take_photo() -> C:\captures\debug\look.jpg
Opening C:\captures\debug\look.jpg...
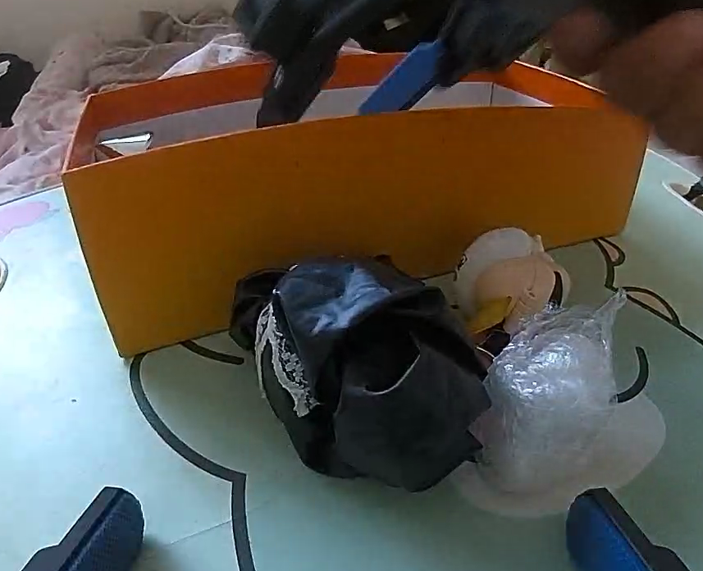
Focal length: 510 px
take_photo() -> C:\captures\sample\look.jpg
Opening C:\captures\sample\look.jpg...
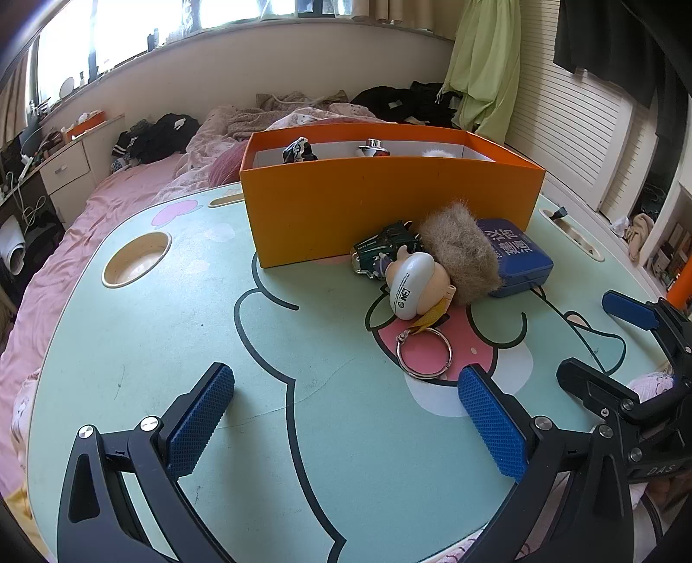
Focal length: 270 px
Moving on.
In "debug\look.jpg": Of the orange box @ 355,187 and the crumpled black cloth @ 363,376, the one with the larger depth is the orange box.
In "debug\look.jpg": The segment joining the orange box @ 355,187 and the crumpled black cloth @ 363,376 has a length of 7.9cm.
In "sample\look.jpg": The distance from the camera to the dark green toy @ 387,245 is 15.4cm.
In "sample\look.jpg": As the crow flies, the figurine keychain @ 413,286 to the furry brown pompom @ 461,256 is 3.2cm.
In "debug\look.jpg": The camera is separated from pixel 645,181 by 31.0cm.
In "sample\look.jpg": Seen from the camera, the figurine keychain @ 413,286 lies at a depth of 12.3cm.
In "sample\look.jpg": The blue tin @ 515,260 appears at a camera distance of 14.8cm.
